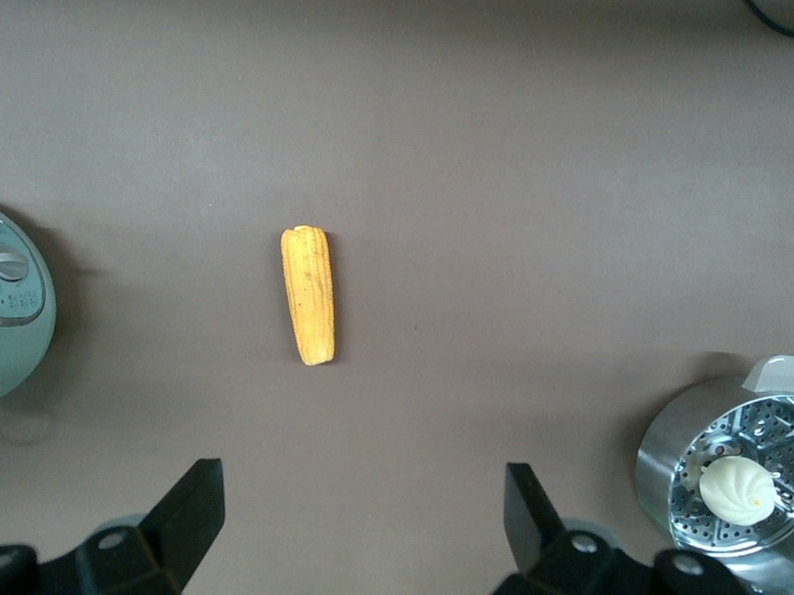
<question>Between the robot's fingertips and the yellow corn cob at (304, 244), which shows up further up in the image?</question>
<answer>The yellow corn cob at (304, 244).</answer>
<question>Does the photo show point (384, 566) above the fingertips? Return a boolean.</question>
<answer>False.</answer>
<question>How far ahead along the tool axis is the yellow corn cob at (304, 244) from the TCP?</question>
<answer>0.369 meters.</answer>
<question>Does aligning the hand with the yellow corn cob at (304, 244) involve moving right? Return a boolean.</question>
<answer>False</answer>
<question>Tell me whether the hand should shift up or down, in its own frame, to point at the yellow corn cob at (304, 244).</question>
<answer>Up.</answer>
